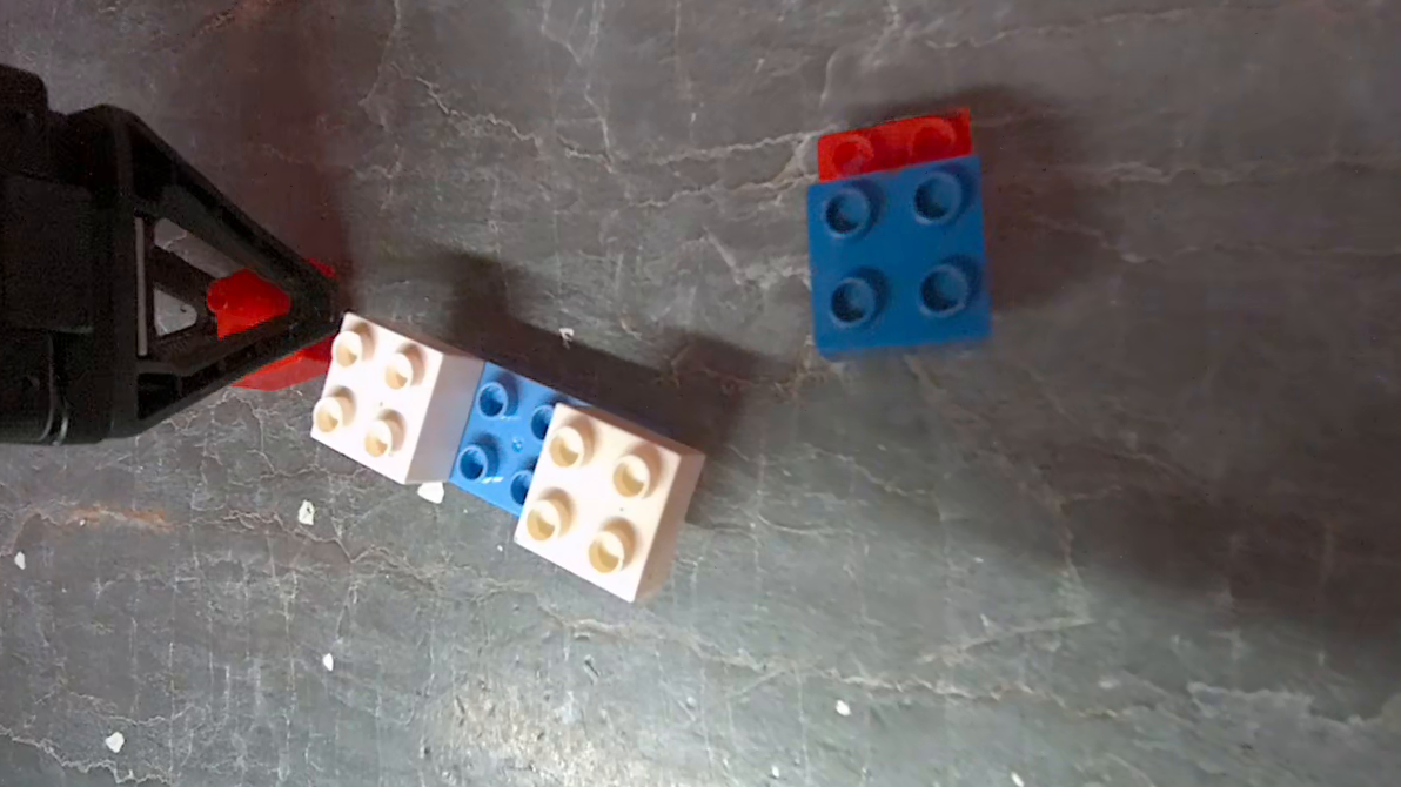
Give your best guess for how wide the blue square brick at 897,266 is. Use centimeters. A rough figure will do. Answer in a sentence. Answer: The physical width of the blue square brick at 897,266 comes out to 3 cm.
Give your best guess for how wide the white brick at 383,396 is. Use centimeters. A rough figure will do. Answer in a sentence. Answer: The physical width of the white brick at 383,396 comes out to 4 cm.
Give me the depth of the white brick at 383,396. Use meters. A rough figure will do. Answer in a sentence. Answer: Looking through the camera, the white brick at 383,396 is about 0.19 m away.
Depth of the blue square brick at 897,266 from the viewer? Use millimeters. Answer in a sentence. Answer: Relative to the camera, the blue square brick at 897,266 sits at a depth of 150 mm.
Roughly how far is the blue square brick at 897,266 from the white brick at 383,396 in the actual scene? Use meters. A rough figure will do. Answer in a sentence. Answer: The blue square brick at 897,266 and the white brick at 383,396 are 0.12 m apart.
